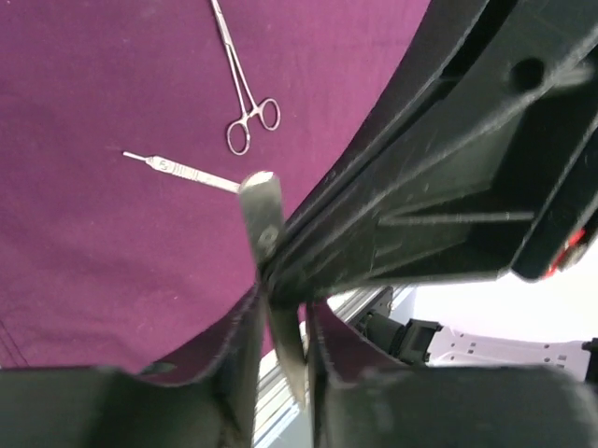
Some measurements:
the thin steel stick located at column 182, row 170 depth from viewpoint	26.7cm.
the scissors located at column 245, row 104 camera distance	29.7cm.
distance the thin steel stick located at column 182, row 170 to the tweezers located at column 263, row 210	20.0cm.
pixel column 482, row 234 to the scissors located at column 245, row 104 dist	23.3cm.
